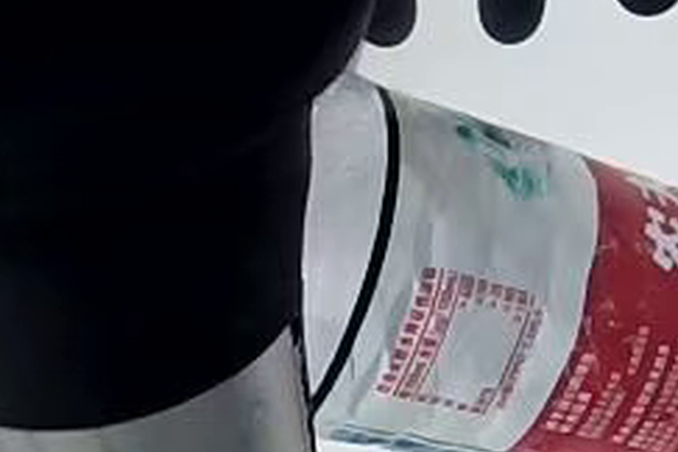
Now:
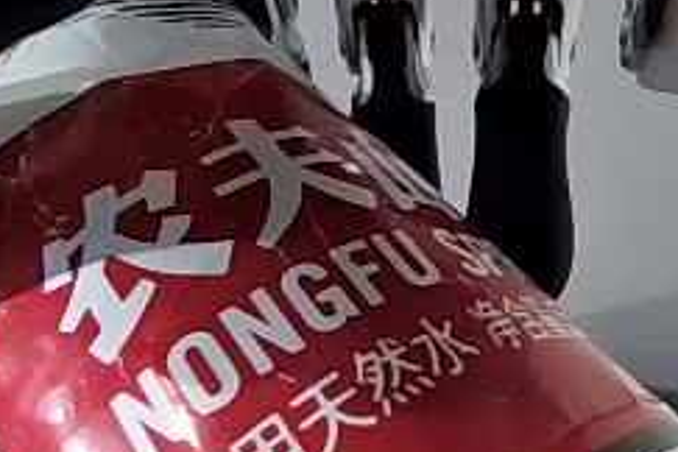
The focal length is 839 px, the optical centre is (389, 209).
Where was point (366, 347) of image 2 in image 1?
moved
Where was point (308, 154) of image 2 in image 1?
moved
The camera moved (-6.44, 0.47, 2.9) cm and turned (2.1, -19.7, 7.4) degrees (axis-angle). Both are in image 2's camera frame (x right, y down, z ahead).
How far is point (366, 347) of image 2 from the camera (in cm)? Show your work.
Same point in image 1: it moved, so can't triangulate
Depth by eye: about 7.5 cm
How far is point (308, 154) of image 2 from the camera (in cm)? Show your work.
Same point in image 1: it moved, so can't triangulate
Depth by eye: about 8.6 cm
